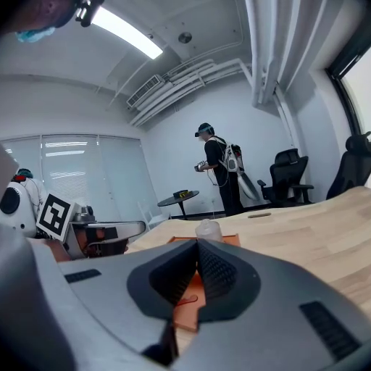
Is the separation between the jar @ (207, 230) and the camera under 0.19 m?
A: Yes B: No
B
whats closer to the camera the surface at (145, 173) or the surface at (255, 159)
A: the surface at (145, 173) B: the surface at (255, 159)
B
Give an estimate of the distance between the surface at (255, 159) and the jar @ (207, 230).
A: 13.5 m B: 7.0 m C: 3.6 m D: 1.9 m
D
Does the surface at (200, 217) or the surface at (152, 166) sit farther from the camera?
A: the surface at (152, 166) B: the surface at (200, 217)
A
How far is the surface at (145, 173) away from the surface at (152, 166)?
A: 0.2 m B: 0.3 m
B
